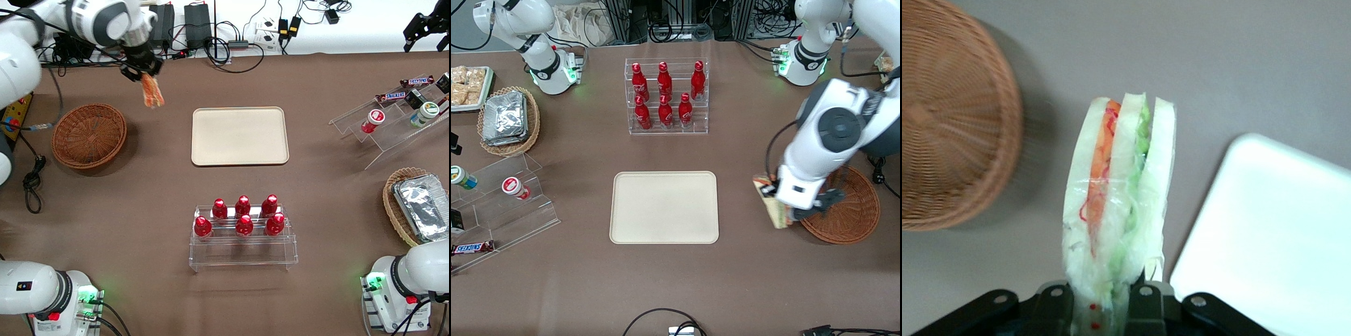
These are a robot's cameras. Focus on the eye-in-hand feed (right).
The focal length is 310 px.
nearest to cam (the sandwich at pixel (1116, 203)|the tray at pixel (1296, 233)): the sandwich
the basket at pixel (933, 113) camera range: 0.42 metres
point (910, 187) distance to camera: 0.44 metres
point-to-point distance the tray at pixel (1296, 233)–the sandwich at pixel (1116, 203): 0.41 metres
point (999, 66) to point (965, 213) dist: 0.19 metres
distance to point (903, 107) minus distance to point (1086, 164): 0.28 metres
